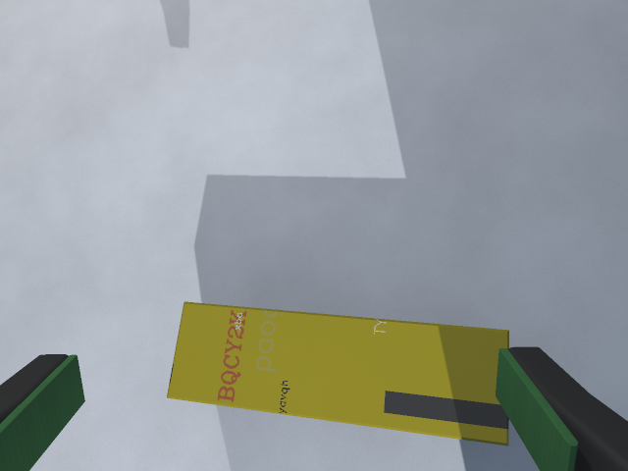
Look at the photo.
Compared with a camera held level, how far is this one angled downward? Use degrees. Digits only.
69
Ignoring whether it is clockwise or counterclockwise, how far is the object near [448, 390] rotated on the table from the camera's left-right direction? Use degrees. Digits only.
6
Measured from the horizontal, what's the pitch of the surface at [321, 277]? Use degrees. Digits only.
0
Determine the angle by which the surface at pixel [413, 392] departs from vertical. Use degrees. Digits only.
90
